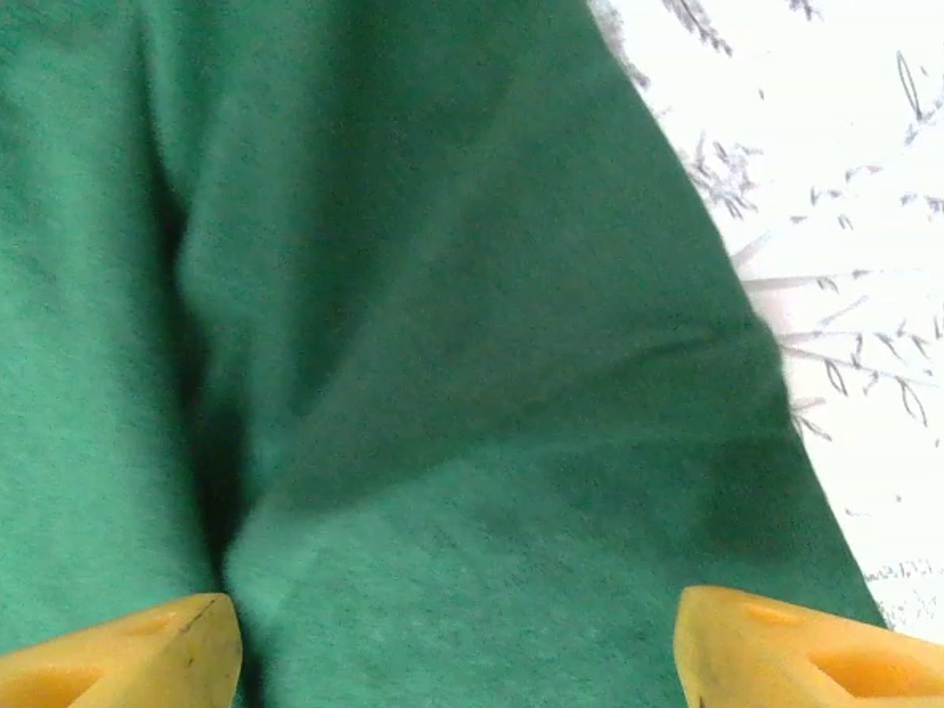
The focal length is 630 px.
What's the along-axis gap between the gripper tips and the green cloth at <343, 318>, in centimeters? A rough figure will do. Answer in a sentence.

In the pointing direction, the distance still to close between the jaws and the green cloth at <343, 318> is 4 cm.

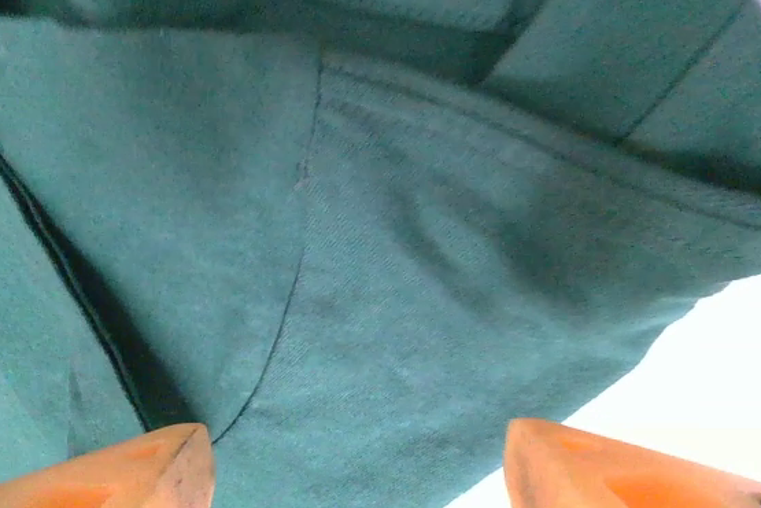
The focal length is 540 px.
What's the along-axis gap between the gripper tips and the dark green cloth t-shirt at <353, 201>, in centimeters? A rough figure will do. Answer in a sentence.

In the pointing direction, the distance still to close between the jaws and the dark green cloth t-shirt at <353, 201> is 4 cm.

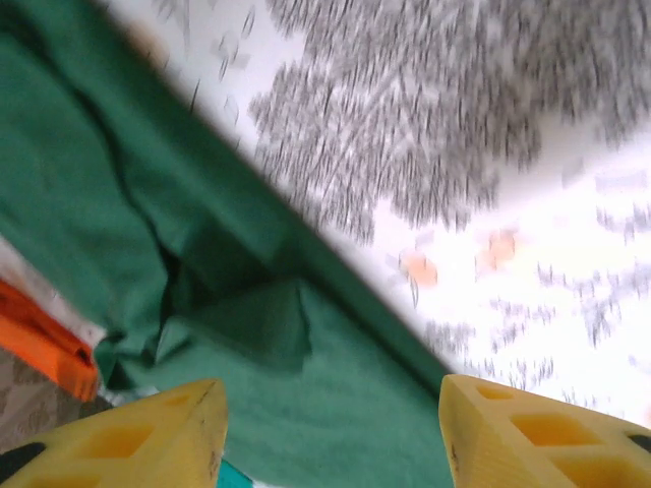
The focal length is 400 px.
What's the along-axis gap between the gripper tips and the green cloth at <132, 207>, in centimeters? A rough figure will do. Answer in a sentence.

In the pointing direction, the distance still to close between the jaws and the green cloth at <132, 207> is 8 cm.

